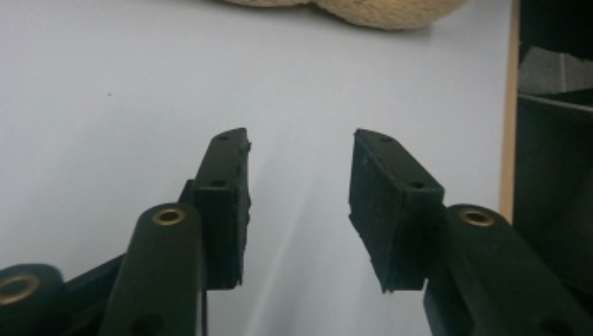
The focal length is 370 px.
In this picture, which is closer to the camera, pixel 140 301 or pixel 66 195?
pixel 140 301

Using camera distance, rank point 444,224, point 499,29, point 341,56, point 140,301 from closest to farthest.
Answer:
1. point 140,301
2. point 444,224
3. point 341,56
4. point 499,29

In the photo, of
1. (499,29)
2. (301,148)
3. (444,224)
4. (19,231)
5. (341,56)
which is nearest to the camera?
(444,224)

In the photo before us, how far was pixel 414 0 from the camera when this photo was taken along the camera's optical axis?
234 mm

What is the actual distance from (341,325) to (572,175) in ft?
0.75

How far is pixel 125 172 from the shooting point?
6.29 inches

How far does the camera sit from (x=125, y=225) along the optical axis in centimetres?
14.8

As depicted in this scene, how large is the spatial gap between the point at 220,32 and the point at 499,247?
7.81 inches

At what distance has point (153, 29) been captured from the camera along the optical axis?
0.685ft

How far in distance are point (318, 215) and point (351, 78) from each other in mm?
98

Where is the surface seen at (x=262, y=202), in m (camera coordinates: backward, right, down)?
(-0.169, -0.016, 0.016)

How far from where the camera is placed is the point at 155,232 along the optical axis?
0.07m

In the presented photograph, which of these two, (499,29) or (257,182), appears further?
(499,29)

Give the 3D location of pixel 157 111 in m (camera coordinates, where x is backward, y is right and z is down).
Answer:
(-0.180, -0.070, -0.028)

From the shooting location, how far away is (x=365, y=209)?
103 mm

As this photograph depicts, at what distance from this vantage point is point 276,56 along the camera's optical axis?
0.22 metres

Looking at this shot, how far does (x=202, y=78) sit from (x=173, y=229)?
0.470ft

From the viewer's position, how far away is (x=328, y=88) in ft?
0.71

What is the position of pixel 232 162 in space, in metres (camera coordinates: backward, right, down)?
(-0.093, -0.016, -0.001)

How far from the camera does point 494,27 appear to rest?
0.29 meters

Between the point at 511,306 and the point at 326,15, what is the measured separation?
23.5 cm

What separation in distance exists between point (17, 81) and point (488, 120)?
10.34 inches
